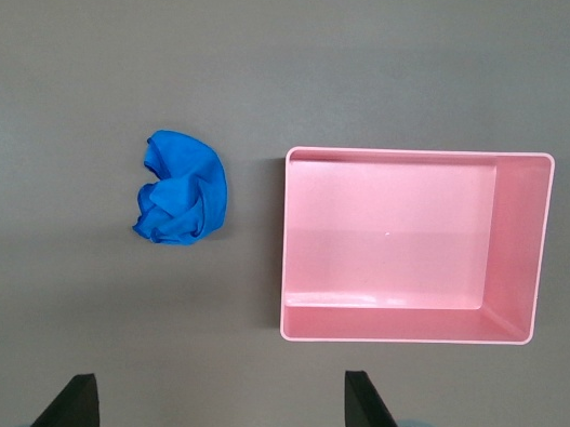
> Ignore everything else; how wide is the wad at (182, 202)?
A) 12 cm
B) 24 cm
A)
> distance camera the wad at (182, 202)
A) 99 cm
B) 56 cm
B)
